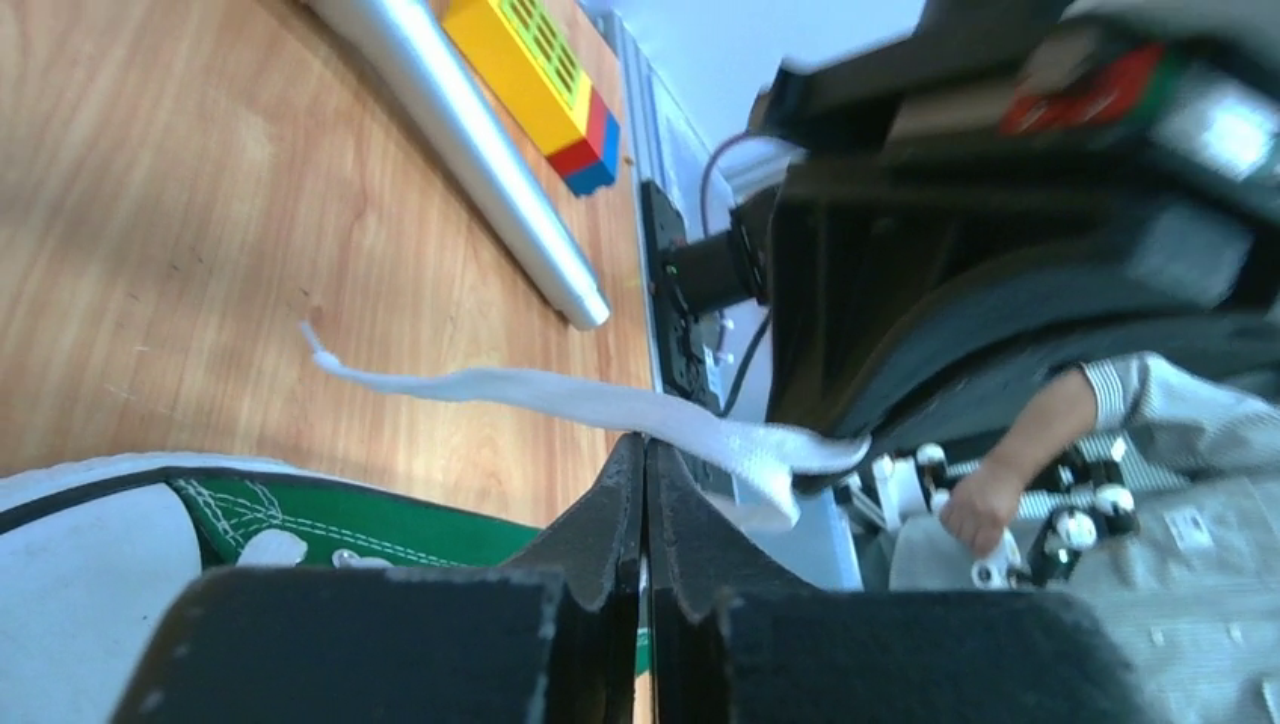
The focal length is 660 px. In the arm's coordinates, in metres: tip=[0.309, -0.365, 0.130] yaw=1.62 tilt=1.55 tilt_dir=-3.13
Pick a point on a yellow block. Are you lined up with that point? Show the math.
Yellow block: pixel (509, 38)
Spot straight below the gripper: (645, 444)
Offset right in the image ≈ 0.001 m
Offset up in the image ≈ 0.286 m
Image right, in the arm's axes = (cos(yaw), sin(yaw)) = (cos(1.62), sin(1.62)) = (-0.049, 0.999)
Image up, in the arm's axes = (-sin(yaw), cos(yaw)) = (-0.999, -0.049)
Move = offset right × image right + offset up × image up = 0.001 × (-0.049, 0.999) + 0.286 × (-0.999, -0.049) = (-0.286, -0.013) m
Target = tip + move = (0.309, -0.365) + (-0.286, -0.013) = (0.023, -0.378) m
Distance to move = √((-0.286)² + (-0.013)²) = 0.286 m
Lined up (within 0.02 m)? 0.286 ≥ 0.02, so no
